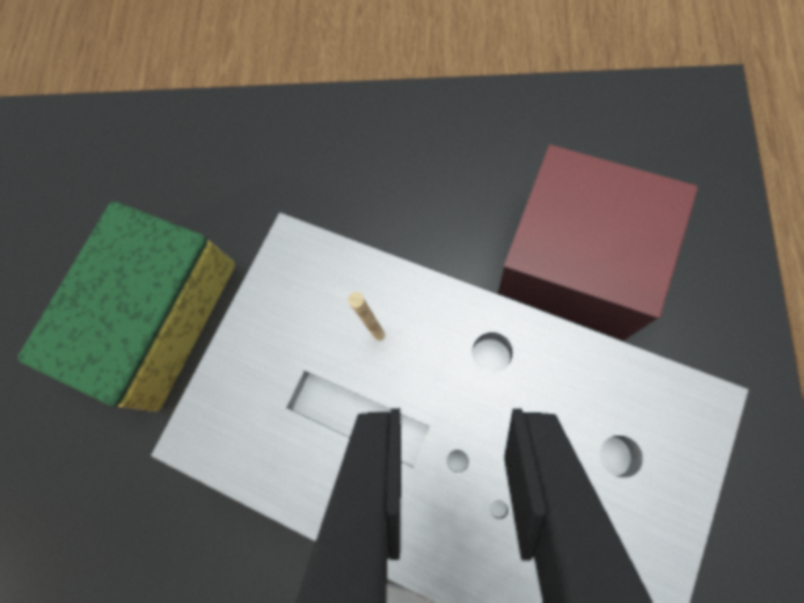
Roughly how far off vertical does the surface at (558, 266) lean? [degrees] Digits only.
90
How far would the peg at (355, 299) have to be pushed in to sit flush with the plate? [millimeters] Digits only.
48
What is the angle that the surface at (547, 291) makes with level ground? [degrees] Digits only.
90
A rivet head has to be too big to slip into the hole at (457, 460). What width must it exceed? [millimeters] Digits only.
8
